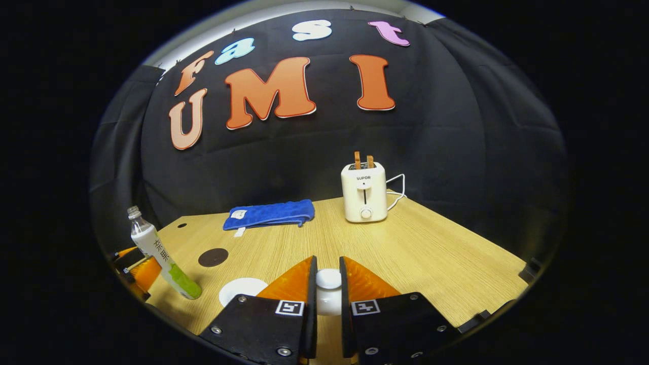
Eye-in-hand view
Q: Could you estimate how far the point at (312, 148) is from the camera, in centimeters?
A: The camera is 61.3 cm from the point at (312, 148).
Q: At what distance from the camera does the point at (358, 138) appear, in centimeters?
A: Looks like 60.9 cm.
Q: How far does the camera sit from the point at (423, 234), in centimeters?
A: I'd say 31.1 cm.
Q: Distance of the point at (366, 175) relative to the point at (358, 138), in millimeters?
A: About 282 mm, straight-line.
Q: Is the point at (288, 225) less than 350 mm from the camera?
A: No.
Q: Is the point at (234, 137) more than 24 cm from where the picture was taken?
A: Yes.
